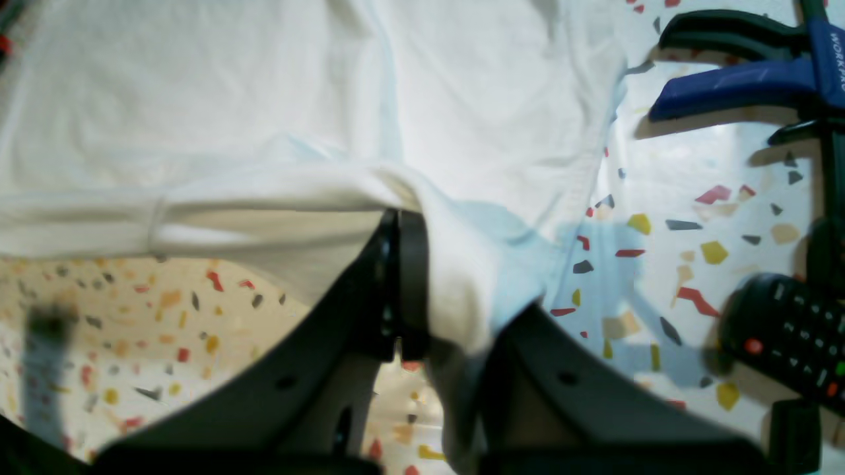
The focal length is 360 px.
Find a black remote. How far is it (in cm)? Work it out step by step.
Pixel: (793, 336)
Opposite edges: (776, 378), (822, 295)
Size in the image = √((822 − 776)² + (378 − 295)²) = 95 px
Actual size ≈ 4.8 cm
Depth = focal length × actual size / size in the image = 360 × 4.8 / 95 = 18.2 cm
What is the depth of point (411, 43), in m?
0.286
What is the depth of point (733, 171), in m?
0.215
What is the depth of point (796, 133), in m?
0.206
